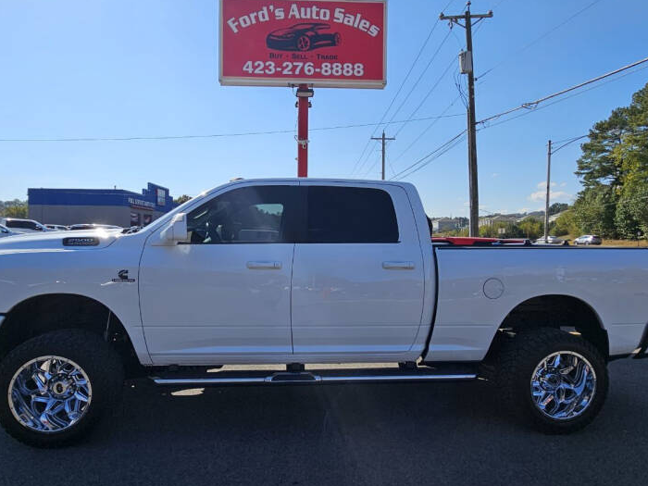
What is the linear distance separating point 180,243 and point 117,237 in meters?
0.51

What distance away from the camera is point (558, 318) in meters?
4.06

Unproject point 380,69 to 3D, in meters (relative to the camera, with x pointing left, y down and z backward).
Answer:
(-1.70, -5.31, -13.11)

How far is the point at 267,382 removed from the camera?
10.8 ft

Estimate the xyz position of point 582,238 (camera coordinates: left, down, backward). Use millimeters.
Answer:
(-38241, -660, -64029)

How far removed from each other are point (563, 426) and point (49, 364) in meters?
4.12

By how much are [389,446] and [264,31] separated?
12.7m

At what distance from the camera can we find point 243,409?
390cm

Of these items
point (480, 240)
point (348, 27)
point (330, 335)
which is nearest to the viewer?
point (330, 335)

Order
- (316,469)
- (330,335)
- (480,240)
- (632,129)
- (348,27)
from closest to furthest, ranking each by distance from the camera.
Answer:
(316,469) < (330,335) < (480,240) < (348,27) < (632,129)

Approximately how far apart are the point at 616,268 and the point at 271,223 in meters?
2.95

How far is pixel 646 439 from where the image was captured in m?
3.46

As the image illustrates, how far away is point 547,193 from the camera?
34687 millimetres

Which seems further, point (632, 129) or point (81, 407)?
point (632, 129)

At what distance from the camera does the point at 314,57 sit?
12898 mm

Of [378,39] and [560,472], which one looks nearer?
[560,472]

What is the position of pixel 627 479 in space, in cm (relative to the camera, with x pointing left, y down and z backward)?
(-204, 159, -289)

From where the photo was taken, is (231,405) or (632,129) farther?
(632,129)

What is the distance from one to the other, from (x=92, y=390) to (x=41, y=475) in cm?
60

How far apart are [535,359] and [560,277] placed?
72cm

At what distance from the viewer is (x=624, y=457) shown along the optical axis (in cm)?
318

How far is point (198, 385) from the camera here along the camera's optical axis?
3267 mm

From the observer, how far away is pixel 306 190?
366 cm
